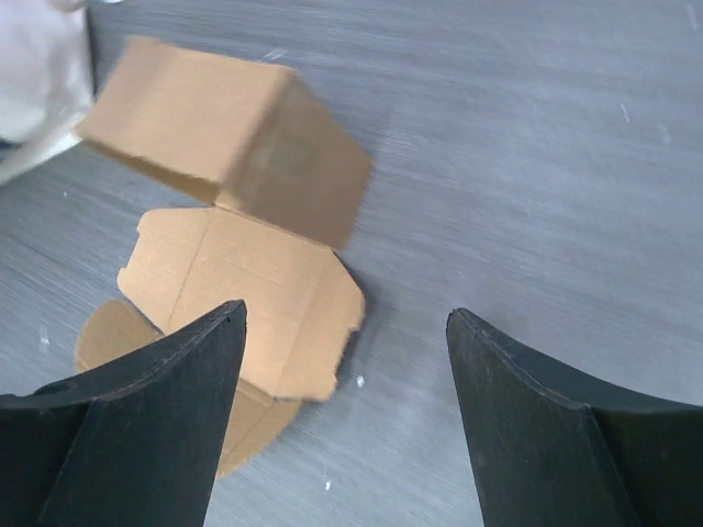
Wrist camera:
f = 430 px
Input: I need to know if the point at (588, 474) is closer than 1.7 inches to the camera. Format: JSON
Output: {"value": false}
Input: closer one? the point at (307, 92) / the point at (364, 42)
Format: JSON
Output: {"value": "point at (307, 92)"}
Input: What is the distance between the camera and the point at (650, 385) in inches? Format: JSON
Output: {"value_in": 7.8}
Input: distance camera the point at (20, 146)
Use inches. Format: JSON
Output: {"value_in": 14.5}
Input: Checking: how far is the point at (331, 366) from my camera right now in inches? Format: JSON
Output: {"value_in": 9.7}
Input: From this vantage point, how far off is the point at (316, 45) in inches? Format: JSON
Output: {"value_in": 12.0}
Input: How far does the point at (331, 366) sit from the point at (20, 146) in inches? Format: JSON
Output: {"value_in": 13.4}
